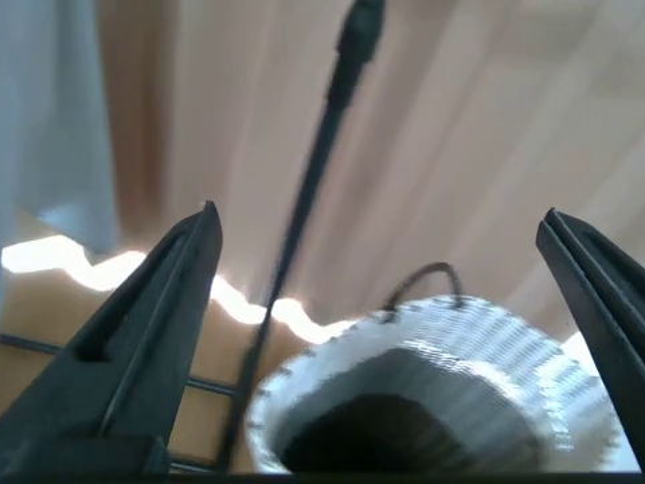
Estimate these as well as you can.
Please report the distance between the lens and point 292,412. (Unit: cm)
52.8 centimeters
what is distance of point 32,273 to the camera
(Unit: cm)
89.2 centimeters
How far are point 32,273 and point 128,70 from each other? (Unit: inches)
17.8 inches
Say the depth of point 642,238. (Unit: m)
0.742 meters
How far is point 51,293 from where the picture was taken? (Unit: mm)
878 millimeters
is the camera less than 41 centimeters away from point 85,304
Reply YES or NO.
NO
